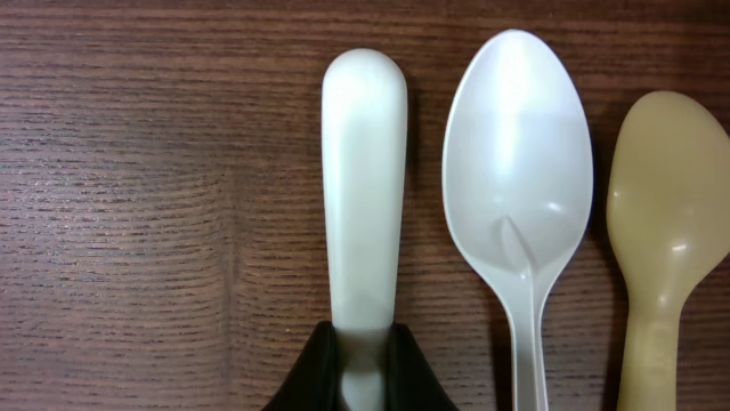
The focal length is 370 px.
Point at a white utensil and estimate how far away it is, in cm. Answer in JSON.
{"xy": [518, 161], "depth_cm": 8.8}
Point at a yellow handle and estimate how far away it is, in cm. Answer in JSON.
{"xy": [647, 392], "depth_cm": 9.6}
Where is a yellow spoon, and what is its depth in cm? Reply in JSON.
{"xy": [667, 210], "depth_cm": 9.1}
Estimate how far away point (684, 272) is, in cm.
9.2
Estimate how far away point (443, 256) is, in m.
0.10
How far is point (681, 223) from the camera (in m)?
0.09
